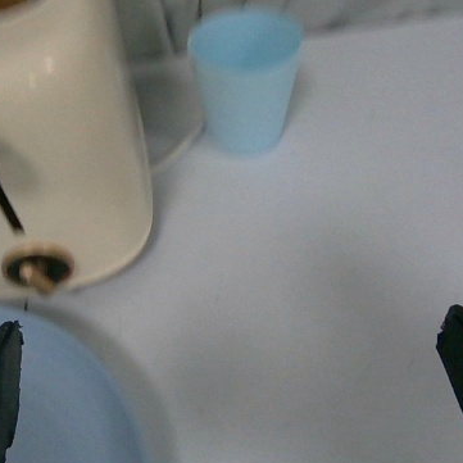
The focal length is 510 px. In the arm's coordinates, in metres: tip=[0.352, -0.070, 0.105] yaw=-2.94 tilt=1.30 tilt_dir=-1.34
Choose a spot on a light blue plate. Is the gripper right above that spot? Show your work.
Light blue plate: at (71, 436)
Spot straight below the gripper: below the image
Offset right in the image ≈ -0.080 m
Offset up in the image ≈ 0.050 m
Image right, in the arm's axes = (cos(yaw), sin(yaw)) = (cos(-2.94), sin(-2.94)) = (-0.980, -0.200)
Image up, in the arm's axes = (-sin(yaw), cos(yaw)) = (0.200, -0.980)
Move = offset right × image right + offset up × image up = -0.080 × (-0.980, -0.200) + 0.050 × (0.200, -0.980) = (0.088, -0.033) m
New position = tip + move = (0.352, -0.070) + (0.088, -0.033) = (0.440, -0.103) m
Length of the move = √(0.088² + (-0.033)²) = 0.094 m
Lined up (within 0.02 m)? 0.094 ≥ 0.02, so no
